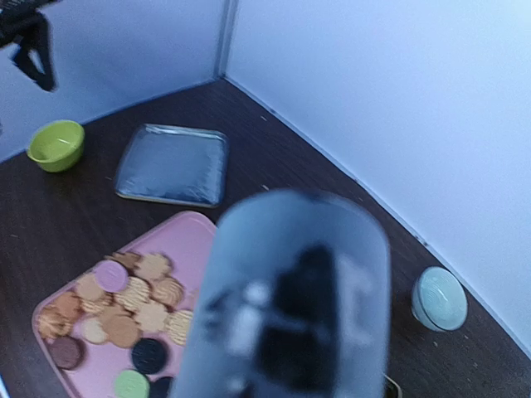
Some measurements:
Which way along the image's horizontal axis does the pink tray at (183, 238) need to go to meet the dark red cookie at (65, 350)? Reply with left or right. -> Left
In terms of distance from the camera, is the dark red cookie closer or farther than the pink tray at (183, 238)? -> Closer
